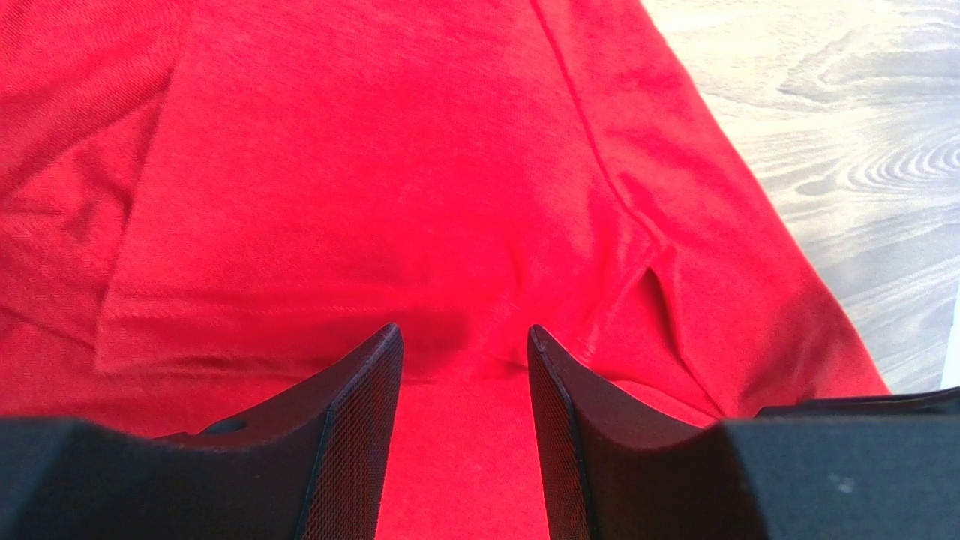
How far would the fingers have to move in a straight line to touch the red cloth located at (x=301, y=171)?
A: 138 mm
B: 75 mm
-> B
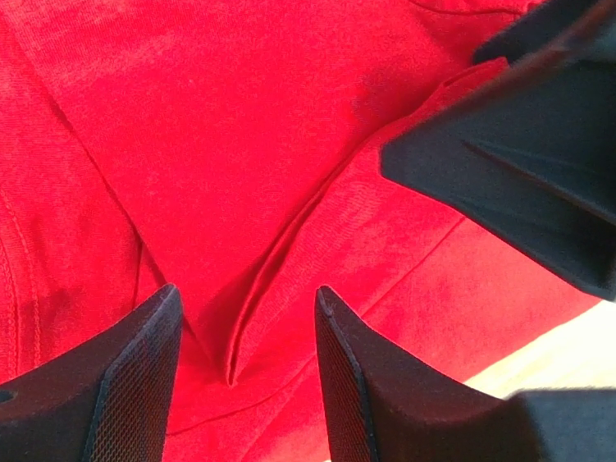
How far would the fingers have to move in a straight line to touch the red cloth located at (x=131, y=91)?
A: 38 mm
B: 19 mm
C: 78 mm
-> C
